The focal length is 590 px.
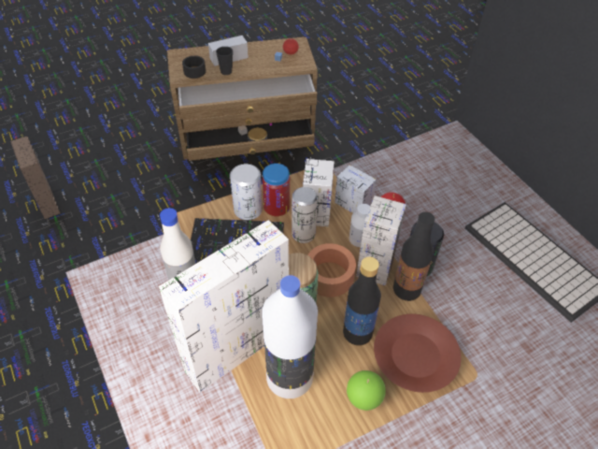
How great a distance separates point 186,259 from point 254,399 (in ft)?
0.96

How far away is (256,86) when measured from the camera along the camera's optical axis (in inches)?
99.82

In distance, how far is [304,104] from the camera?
245.2 centimetres

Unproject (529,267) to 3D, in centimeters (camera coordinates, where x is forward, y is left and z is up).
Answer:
(127.3, -49.4, -9.3)

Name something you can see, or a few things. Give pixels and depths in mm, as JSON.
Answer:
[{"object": "bottle", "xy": [175, 245], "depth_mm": 1112}, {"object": "can", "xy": [304, 214], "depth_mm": 1248}, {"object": "box", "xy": [354, 189], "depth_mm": 1327}]

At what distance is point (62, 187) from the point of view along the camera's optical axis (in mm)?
2610

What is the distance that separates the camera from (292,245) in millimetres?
1324

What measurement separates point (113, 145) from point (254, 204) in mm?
1680

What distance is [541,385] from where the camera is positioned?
1119 millimetres

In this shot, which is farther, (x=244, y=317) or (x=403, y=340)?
(x=403, y=340)

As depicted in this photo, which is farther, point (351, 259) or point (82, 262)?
point (82, 262)

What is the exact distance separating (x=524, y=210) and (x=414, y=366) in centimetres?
51.1

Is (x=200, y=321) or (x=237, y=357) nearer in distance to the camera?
(x=200, y=321)

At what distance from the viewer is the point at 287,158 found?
108.11 inches

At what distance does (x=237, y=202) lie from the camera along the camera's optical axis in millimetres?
1327

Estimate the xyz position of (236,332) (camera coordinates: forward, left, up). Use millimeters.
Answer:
(1048, 110, -191)

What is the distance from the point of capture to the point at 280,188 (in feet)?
4.27

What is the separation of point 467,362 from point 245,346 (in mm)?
430
